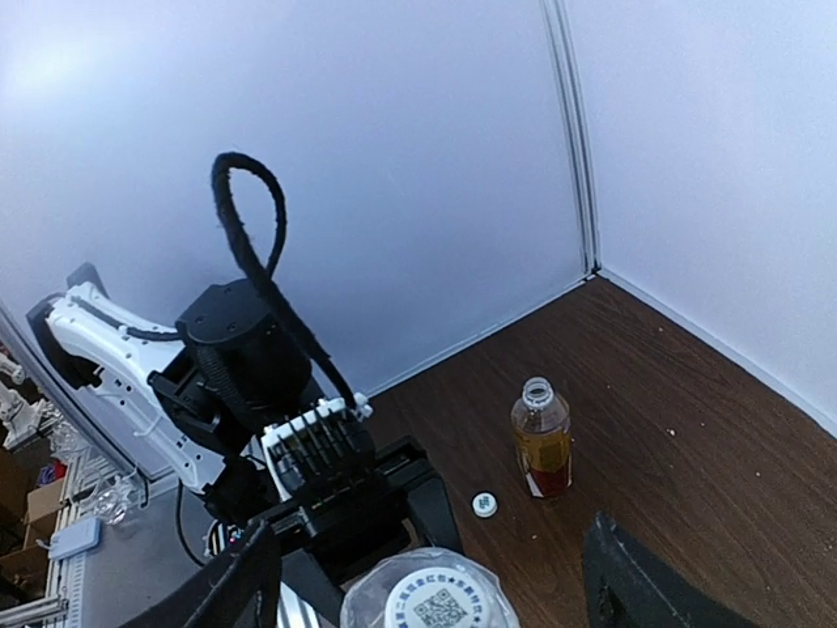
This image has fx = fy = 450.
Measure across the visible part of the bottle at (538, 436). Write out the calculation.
Real size ≈ 5.9 cm
Edges: (515, 438), (569, 435)
Size in the image = sqrt((569 - 515)^2 + (438 - 435)^2) = 54 px
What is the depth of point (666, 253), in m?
0.680
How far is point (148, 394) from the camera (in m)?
0.291
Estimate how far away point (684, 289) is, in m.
0.671
